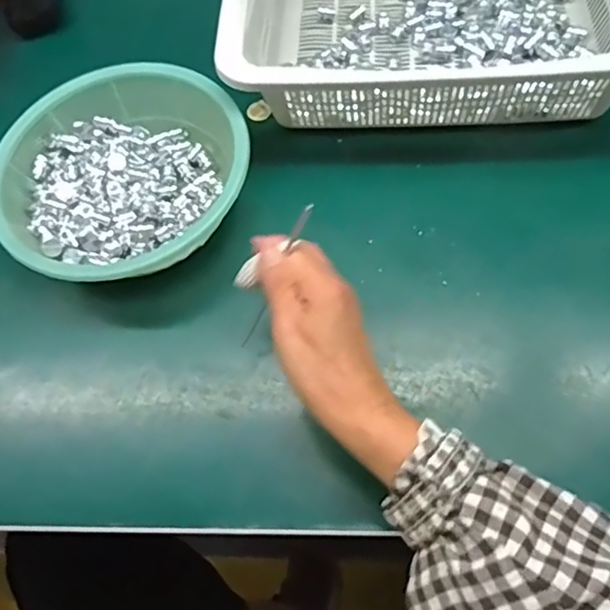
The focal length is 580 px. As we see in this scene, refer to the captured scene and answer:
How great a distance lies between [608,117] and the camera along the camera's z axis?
45.0cm

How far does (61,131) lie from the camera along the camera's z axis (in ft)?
1.52

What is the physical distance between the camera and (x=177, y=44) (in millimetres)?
609

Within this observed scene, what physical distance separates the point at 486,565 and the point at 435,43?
0.42m

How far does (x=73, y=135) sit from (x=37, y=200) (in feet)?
0.22

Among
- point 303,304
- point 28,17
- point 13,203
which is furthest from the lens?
point 28,17

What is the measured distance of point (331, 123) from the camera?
0.46 metres

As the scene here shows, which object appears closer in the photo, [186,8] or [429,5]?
[429,5]

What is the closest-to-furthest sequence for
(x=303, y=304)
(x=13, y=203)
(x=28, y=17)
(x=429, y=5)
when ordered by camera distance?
(x=303, y=304) < (x=13, y=203) < (x=429, y=5) < (x=28, y=17)

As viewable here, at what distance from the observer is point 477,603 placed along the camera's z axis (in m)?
0.27

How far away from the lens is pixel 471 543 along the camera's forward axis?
28.0cm

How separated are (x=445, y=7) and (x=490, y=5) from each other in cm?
4.1

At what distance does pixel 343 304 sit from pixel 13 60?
47.2 cm

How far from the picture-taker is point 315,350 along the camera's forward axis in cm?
31.1

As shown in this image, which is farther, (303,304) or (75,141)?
(75,141)

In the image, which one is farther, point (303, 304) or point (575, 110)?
point (575, 110)

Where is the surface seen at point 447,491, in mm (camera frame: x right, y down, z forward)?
(69, 89, 285)

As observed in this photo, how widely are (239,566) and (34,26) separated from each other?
0.78m

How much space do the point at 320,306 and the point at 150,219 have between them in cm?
18.2

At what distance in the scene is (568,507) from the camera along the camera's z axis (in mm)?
285

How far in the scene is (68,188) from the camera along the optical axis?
0.45 m

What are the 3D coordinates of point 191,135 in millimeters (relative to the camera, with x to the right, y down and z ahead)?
(-96, -144, 484)

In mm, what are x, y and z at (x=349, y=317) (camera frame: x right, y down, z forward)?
(25, 6, 325)
